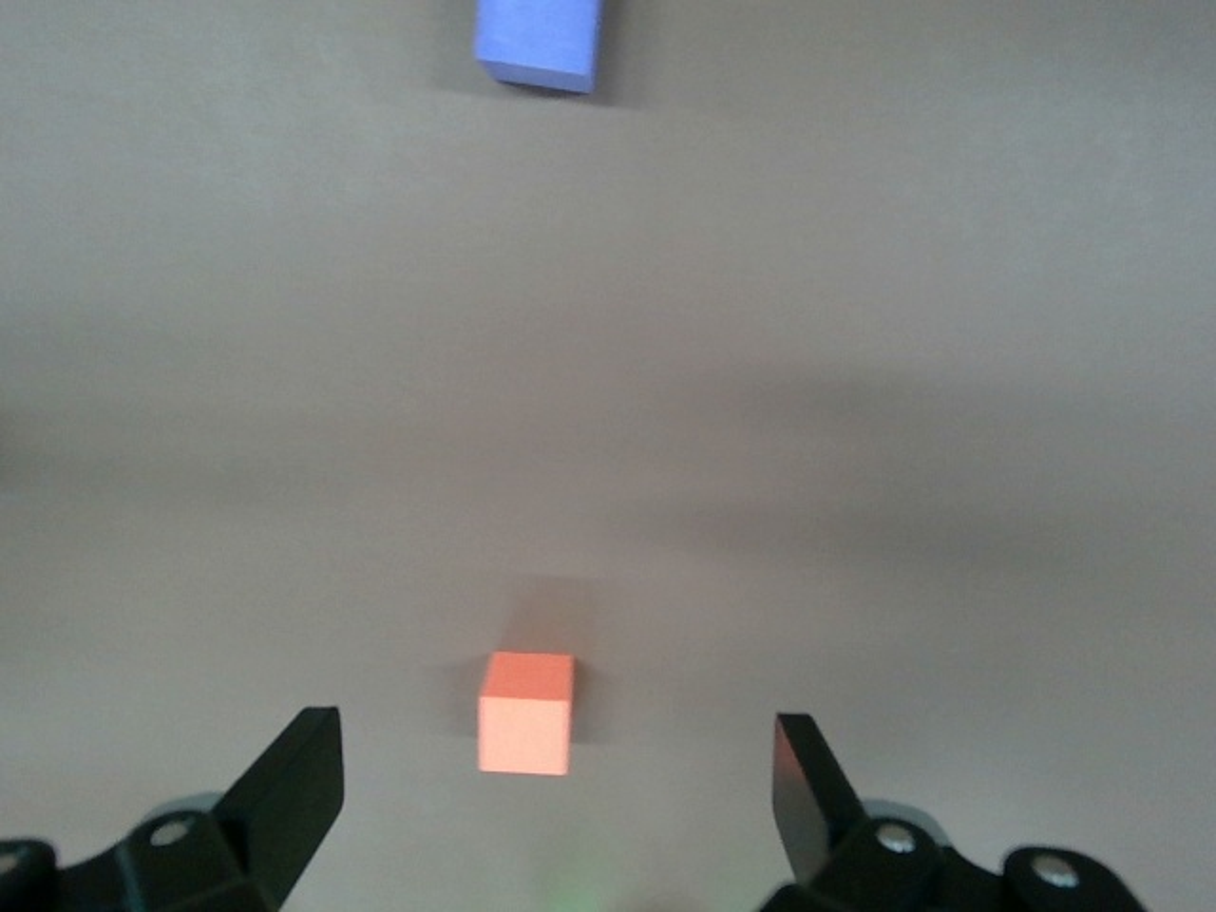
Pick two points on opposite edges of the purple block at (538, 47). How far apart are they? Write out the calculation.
Real size ≈ 6.5 cm
Edge pixels: (474, 47), (597, 47)
Size in pixels = 597 - 474 = 123 px
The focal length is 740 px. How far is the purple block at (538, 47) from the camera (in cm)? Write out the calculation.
Depth = focal length × real size / size in pixels = 740 × 6.5 / 123 = 39.1 cm
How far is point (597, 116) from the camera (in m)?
0.445
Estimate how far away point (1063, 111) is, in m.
0.444
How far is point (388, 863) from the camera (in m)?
0.625
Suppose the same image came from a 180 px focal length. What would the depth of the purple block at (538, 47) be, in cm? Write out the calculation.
Depth = focal length × real size / size in pixels = 180 × 6.5 / 123 = 9.5 cm
